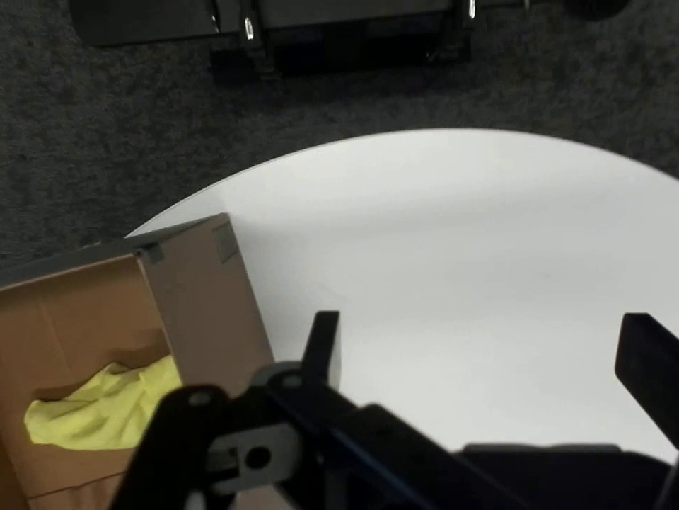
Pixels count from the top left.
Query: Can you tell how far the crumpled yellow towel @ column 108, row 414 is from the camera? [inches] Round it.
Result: Roughly 25 inches.
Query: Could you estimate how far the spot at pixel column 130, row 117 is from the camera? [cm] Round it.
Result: 152 centimetres from the camera.
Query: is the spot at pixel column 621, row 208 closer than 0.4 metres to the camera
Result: No.
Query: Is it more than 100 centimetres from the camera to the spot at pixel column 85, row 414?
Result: No.
